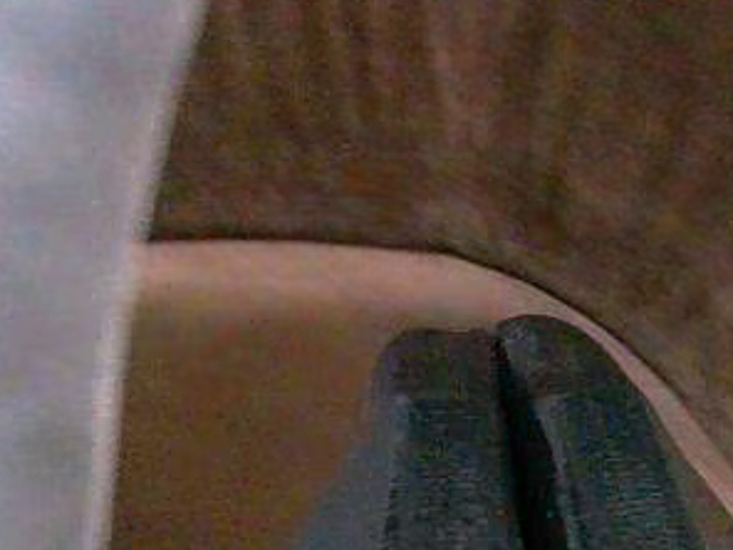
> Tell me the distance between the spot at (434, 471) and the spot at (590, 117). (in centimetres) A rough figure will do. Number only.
44
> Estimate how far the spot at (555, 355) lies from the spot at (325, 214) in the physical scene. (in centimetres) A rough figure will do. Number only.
51
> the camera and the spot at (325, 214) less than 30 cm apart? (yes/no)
No
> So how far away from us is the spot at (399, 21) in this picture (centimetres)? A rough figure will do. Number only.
51
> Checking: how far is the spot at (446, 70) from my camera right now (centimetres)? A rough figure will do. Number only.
52
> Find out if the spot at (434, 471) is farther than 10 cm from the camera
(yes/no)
No
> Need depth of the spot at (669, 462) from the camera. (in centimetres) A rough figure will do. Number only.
7
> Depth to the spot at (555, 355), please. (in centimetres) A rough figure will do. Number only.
8
